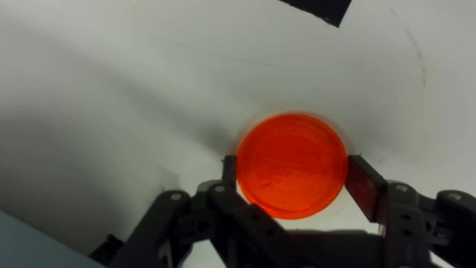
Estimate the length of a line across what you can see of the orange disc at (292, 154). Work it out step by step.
Real size ≈ 6.3 cm
Endpoints: (292, 113), (292, 219)
Size in pixels = 219 - 113 = 106 px
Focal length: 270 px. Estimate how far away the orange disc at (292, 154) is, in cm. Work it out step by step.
Depth = focal length * real size / size in pixels = 270 * 6.3 / 106 = 16.0 cm
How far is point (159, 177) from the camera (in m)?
0.18
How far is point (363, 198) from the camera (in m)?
0.14
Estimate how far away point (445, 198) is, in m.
0.11
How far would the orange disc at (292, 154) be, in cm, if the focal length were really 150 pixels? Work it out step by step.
Depth = focal length * real size / size in pixels = 150 * 6.3 / 106 = 8.9 cm
